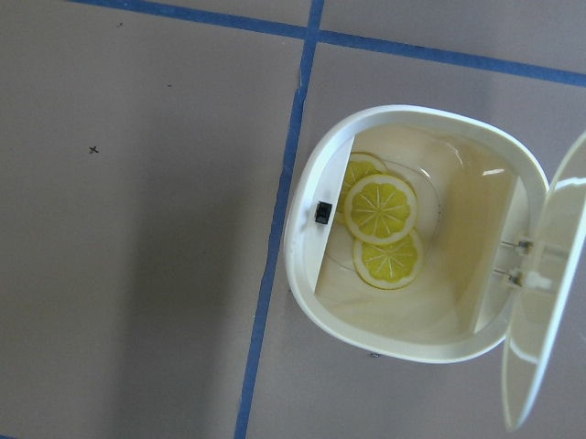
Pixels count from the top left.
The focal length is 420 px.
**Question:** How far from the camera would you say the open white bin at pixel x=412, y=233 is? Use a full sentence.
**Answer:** In this image, the depth of the open white bin at pixel x=412, y=233 is roughly 35.7 cm.

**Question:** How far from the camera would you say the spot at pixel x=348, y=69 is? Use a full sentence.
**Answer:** In this image, the depth of the spot at pixel x=348, y=69 is roughly 35.2 cm.

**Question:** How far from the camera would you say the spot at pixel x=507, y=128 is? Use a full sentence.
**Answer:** In this image, the depth of the spot at pixel x=507, y=128 is roughly 35.2 cm.

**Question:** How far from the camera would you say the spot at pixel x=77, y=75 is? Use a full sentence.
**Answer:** In this image, the depth of the spot at pixel x=77, y=75 is roughly 35.9 cm.

